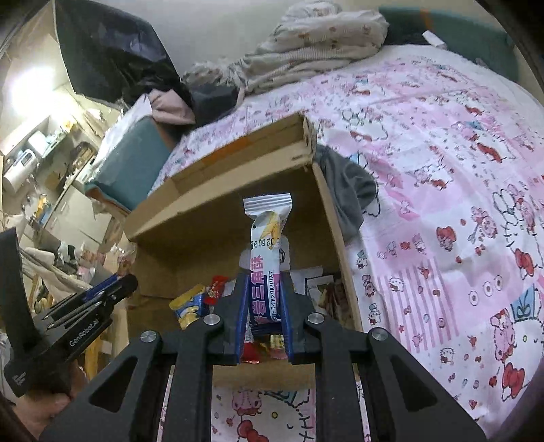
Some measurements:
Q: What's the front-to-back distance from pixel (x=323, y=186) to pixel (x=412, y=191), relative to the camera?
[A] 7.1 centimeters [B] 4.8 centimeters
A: A
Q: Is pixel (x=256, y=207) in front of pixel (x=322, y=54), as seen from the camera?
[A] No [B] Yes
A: B
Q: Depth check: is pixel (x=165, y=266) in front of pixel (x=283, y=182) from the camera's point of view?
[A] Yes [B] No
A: B
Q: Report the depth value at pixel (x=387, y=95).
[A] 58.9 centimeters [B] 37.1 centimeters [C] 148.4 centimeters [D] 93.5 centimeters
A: B
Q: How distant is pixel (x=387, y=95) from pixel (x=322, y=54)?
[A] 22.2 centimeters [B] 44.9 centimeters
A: B
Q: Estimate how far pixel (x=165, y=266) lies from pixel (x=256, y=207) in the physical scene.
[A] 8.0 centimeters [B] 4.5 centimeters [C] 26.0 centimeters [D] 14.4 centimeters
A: C
